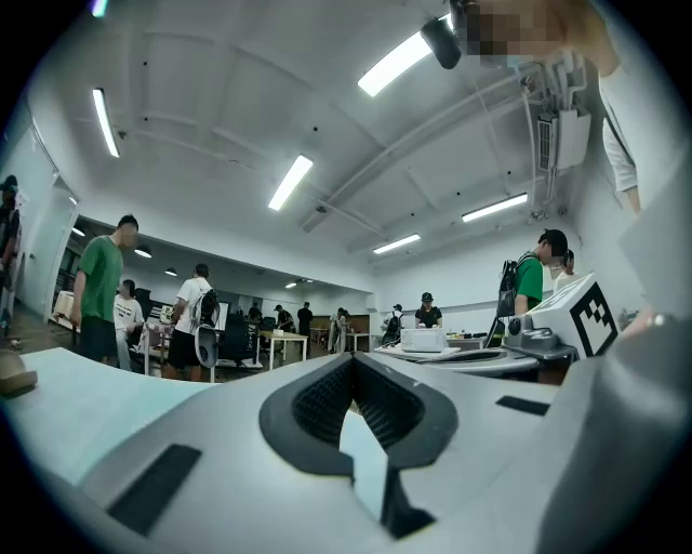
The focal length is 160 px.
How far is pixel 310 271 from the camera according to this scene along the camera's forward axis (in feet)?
13.09

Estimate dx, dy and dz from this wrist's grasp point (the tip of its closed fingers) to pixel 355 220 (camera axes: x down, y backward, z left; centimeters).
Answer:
(-107.4, -286.6, -12.1)

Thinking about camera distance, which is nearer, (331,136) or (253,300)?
(331,136)

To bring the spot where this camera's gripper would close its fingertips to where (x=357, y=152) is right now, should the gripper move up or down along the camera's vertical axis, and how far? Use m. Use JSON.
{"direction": "up", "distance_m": 1.987}

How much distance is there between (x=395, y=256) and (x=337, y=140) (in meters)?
3.71

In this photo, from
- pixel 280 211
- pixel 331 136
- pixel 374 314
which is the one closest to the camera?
pixel 331 136

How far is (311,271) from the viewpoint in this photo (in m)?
4.00

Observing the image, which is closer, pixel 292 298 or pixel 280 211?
pixel 280 211

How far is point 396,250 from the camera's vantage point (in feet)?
15.37

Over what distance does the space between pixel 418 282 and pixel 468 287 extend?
134.8cm

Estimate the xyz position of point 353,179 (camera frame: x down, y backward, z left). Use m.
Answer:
(-1.605, -2.514, -0.079)

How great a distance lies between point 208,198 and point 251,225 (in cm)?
112.0

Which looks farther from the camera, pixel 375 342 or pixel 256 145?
pixel 375 342

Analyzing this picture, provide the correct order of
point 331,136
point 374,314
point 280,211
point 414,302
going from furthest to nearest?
point 374,314
point 414,302
point 280,211
point 331,136

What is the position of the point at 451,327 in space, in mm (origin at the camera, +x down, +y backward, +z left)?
(1334, -3592, -2587)

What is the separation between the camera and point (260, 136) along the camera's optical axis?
192.5cm

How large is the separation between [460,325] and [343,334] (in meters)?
3.29

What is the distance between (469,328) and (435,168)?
3.56 metres

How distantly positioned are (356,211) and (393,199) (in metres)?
0.84

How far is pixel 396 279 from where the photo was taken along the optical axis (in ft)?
16.30

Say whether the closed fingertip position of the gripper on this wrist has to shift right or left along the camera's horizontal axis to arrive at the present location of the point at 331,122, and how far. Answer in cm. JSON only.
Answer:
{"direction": "left", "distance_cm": 24.4}

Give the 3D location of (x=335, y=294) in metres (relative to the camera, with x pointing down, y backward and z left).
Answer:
(0.744, -5.833, 0.455)

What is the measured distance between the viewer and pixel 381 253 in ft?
16.88

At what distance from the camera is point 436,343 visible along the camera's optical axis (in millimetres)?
1460

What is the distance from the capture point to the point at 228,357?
201.4 centimetres

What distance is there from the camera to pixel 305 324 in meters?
4.60

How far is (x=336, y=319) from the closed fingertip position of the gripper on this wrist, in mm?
5000
